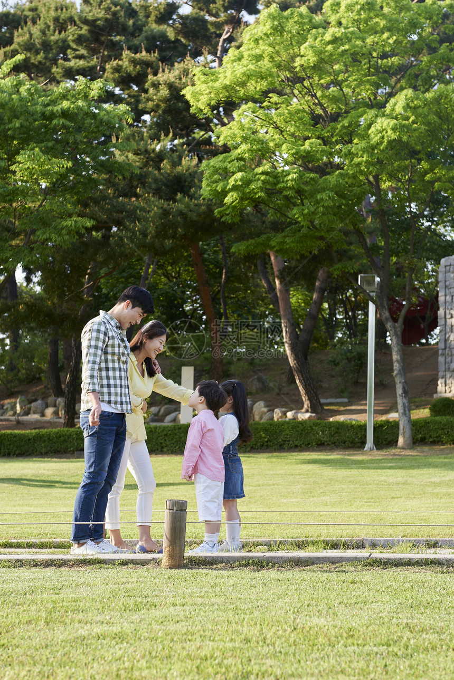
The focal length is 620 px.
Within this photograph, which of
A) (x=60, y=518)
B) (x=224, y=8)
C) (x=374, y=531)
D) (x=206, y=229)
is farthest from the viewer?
(x=224, y=8)

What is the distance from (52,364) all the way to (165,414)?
6349 mm

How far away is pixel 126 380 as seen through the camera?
14.4ft

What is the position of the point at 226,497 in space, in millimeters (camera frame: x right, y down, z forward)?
(-2, 1231, 4871)

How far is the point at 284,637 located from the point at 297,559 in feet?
5.12

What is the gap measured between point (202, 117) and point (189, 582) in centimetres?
1571

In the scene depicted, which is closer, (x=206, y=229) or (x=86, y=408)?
(x=86, y=408)

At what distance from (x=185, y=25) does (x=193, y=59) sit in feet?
7.63

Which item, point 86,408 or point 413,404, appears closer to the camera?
point 86,408

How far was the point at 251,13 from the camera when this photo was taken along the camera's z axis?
21141mm

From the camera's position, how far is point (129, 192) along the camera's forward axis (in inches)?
677

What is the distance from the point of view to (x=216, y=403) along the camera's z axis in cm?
455

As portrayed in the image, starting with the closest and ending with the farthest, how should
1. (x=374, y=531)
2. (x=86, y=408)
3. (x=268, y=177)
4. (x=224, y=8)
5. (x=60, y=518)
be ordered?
(x=86, y=408) < (x=374, y=531) < (x=60, y=518) < (x=268, y=177) < (x=224, y=8)

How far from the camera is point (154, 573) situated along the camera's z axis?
3635 millimetres

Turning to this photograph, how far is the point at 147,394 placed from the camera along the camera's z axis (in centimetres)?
464

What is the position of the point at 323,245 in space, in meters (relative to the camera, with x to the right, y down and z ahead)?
(2.43, -2.40, 15.77)

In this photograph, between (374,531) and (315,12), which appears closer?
(374,531)

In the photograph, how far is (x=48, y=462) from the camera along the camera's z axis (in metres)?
15.5

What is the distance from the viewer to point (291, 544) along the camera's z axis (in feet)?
15.2

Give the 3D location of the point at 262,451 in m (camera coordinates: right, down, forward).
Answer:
(0.93, 2.95, 16.53)

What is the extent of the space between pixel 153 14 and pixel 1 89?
32.1 feet

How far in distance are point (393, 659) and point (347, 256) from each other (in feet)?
53.9

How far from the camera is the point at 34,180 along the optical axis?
13.2 meters
